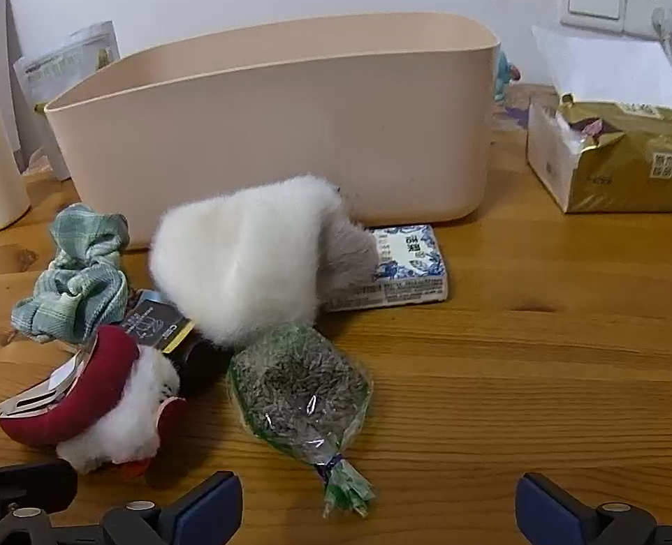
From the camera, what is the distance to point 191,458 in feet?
0.666

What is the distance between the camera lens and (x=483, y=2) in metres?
0.572

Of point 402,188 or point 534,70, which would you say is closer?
point 402,188

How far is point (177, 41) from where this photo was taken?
1.403ft

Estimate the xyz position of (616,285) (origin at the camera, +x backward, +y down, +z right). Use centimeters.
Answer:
(-26.6, 0.3, 15.7)

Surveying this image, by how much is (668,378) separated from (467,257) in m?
0.135

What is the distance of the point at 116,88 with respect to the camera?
0.396 metres

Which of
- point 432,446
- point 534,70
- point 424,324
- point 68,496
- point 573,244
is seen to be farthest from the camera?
point 534,70

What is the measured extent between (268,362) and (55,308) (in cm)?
11.7

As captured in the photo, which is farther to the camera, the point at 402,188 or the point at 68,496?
the point at 402,188

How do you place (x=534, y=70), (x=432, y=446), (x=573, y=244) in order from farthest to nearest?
(x=534, y=70)
(x=573, y=244)
(x=432, y=446)

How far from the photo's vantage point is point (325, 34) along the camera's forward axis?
42.6 centimetres

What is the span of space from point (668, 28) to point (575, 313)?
0.523 meters

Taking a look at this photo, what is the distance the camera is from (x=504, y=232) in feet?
1.044

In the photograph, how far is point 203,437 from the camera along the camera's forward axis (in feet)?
0.696

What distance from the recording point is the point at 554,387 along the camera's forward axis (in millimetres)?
211

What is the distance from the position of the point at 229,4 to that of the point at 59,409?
594 millimetres

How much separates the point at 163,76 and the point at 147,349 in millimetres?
336

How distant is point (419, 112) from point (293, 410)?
0.564 ft

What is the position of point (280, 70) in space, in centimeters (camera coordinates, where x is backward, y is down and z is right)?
(-25.6, -10.5, -3.0)

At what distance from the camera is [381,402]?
0.710 ft

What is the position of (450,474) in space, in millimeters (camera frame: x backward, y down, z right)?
(-183, 76, 43)

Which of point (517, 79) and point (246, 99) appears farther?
point (517, 79)
